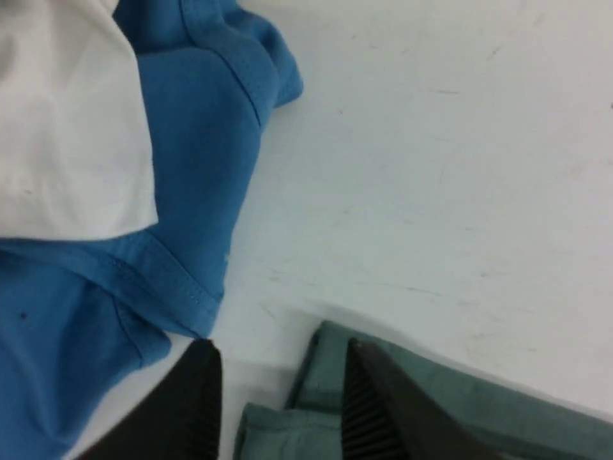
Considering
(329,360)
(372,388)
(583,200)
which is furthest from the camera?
(583,200)

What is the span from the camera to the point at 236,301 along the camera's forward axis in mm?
209

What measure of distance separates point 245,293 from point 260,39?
8.9 cm

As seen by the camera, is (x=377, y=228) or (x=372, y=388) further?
(x=377, y=228)

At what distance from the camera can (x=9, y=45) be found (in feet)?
0.47

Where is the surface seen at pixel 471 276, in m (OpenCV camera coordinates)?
(0.063, 0.018, 0.226)

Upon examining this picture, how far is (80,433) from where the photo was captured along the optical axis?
181 millimetres

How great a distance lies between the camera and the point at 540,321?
0.23 metres

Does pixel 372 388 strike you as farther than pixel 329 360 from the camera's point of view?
No

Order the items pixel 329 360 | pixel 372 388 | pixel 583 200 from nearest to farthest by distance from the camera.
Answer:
pixel 372 388 < pixel 329 360 < pixel 583 200

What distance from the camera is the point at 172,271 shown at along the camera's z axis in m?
0.18

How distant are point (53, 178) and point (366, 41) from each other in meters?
0.14

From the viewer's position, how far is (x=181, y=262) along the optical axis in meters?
0.18

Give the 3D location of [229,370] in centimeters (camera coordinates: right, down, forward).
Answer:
(-2.8, 5.1, 20.6)

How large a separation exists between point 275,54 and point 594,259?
149 millimetres

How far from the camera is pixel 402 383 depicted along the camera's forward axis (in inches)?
3.78

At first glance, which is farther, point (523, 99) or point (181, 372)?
point (523, 99)

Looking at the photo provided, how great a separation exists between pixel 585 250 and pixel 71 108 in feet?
0.64

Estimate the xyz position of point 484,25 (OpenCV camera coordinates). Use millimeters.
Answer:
(71, -82, 238)

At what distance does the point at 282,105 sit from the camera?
0.720ft

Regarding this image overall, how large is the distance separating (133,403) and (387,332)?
0.10 meters

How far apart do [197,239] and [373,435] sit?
0.11m

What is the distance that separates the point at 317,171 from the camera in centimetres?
22.0
